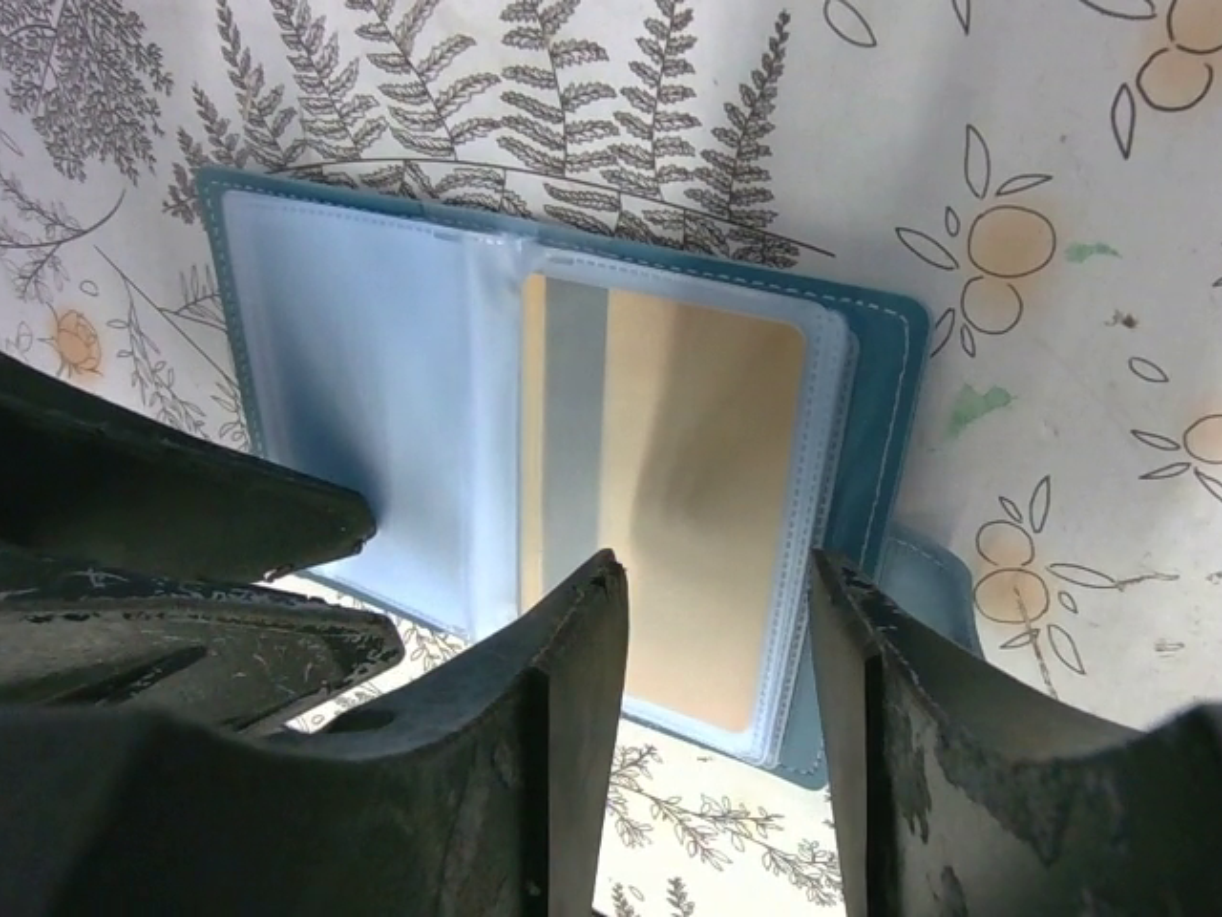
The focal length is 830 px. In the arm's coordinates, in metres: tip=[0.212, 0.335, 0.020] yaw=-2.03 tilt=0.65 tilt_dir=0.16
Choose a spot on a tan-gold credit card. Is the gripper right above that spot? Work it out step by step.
Tan-gold credit card: pixel (661, 377)
Where the gripper would land: (729, 557)
Offset right in the picture ≈ -0.012 m
Offset up in the picture ≈ 0.034 m
Picture right, in the arm's axes = (cos(yaw), sin(yaw)) = (cos(-2.03), sin(-2.03)) = (-0.443, -0.896)
Picture up, in the arm's axes = (-sin(yaw), cos(yaw)) = (0.896, -0.443)
Move = offset right × picture right + offset up × picture up = -0.012 × (-0.443, -0.896) + 0.034 × (0.896, -0.443) = (0.036, -0.004) m
Goal = tip + move = (0.212, 0.335) + (0.036, -0.004) = (0.248, 0.331) m
Distance to move = √(0.036² + (-0.004)²) = 0.036 m
Lined up (within 0.02 m)? 0.036 ≥ 0.02, so no
